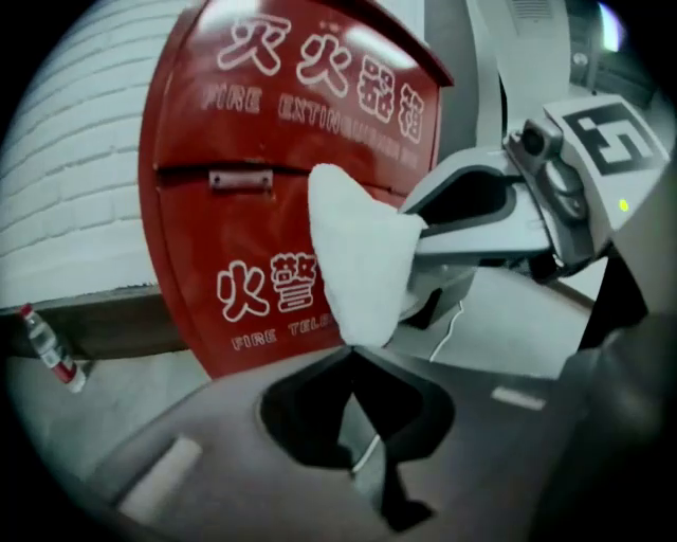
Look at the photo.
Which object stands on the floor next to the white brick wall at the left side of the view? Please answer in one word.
Bottle

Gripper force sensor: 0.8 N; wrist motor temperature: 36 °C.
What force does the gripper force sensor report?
0.8 N

Which is the more faraway one, the red fire extinguisher box located at column 264, row 138 or the point at column 293, row 272?
the point at column 293, row 272

Tell me the distance between the camera and the point at column 230, row 300. Roughly is fine. Write numbers in words.
twelve centimetres

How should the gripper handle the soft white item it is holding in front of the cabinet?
Grip it firmly, avoiding snags.

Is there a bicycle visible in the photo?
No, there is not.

Estimate the camera's range to the point at column 220, row 369. Roughly is fine. Write numbers in words.
thirteen centimetres

How much distance separates the camera from the point at column 288, row 152? Roughly is fine. Write numbers in words.
ten centimetres

